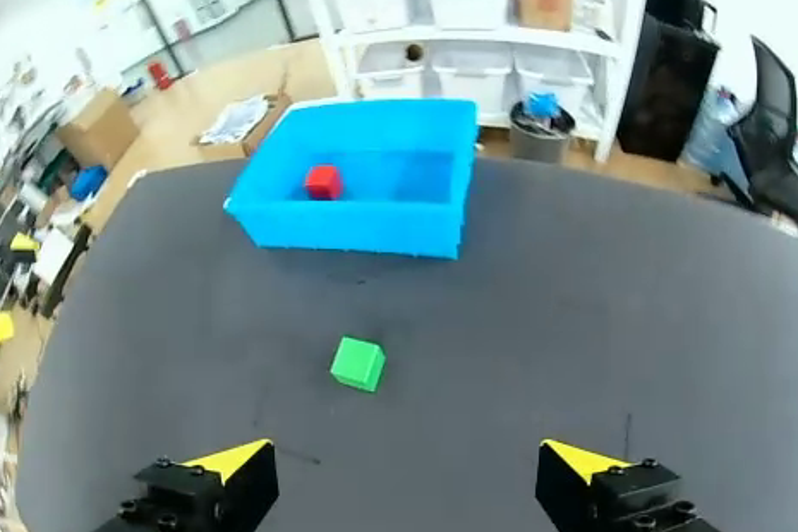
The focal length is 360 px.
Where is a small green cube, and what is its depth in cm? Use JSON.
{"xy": [357, 364], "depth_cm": 25.9}
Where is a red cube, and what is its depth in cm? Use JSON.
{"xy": [323, 181], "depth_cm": 35.0}
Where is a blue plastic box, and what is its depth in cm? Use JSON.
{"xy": [402, 151], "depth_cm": 39.5}
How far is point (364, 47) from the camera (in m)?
1.254
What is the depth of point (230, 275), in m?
0.348
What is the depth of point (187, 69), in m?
2.584
